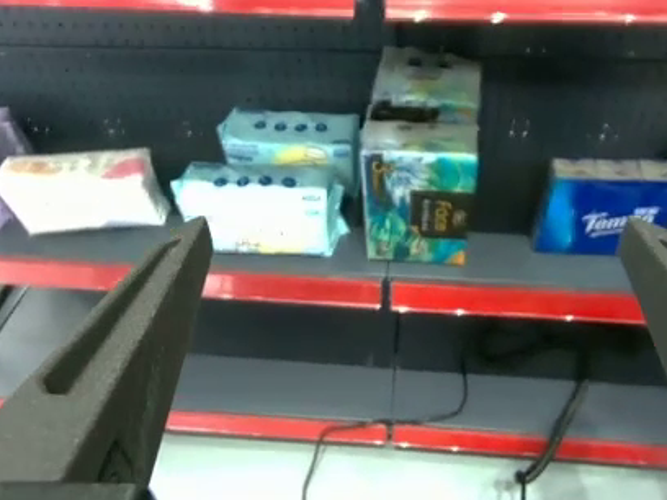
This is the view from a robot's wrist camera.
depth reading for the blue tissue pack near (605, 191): 65.3 centimetres
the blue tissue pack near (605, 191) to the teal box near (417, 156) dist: 24.4 centimetres
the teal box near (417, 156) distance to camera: 59.5 centimetres
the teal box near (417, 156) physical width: 12.9 centimetres
